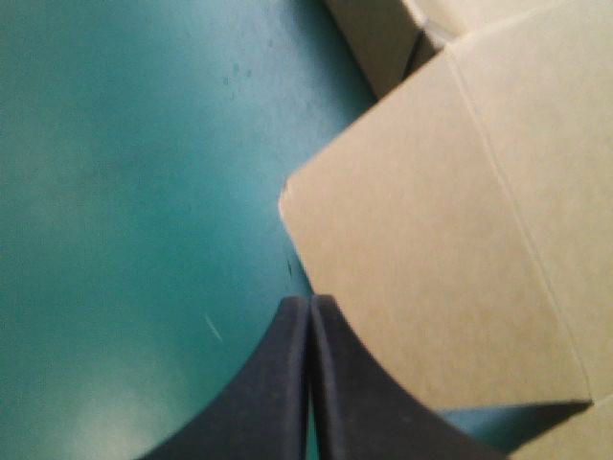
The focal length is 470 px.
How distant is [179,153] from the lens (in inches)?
11.56

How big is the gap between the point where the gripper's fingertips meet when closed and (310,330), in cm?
2.3

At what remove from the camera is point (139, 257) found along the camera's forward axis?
0.276 meters

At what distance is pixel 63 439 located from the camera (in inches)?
9.83

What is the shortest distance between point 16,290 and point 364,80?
241mm

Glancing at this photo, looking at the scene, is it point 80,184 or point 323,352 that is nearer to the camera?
point 323,352

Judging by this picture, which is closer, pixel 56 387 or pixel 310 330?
pixel 310 330

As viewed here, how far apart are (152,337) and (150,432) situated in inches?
1.86

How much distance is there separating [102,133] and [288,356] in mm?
258

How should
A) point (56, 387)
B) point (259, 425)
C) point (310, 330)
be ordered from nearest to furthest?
point (259, 425) → point (310, 330) → point (56, 387)

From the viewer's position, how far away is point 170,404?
0.823 feet

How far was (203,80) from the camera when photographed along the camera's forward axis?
0.308 metres

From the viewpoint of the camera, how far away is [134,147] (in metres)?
0.297

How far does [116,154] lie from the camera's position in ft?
0.973

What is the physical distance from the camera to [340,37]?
30.9 centimetres

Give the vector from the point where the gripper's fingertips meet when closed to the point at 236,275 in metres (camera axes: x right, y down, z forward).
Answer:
(-0.039, 0.008, 0.149)

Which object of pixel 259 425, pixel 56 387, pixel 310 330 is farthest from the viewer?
pixel 56 387

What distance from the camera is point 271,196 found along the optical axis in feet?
0.924

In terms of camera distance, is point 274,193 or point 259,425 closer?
point 259,425

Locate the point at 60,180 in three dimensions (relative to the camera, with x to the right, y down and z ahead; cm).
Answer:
(-14.9, -1.6, 29.4)

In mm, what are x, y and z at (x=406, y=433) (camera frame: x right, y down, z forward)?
(14, 30, 63)

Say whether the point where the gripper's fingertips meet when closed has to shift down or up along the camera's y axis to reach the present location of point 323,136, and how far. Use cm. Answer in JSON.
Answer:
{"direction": "up", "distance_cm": 7.5}

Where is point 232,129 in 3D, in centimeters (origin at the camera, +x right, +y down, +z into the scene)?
(-4.4, -4.8, 29.6)

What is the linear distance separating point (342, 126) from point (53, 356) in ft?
0.692

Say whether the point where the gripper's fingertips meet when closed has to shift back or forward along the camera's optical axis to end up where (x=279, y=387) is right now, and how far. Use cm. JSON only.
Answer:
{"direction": "back", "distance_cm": 4.3}

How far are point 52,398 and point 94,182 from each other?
0.403 ft
